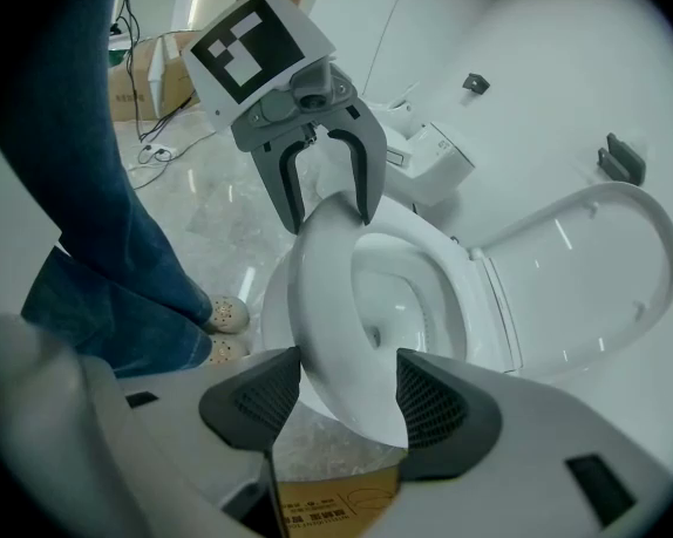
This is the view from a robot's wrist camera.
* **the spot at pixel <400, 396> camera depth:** 0.097 m
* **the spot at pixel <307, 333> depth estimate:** 0.115 m
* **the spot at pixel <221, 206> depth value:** 0.709 m
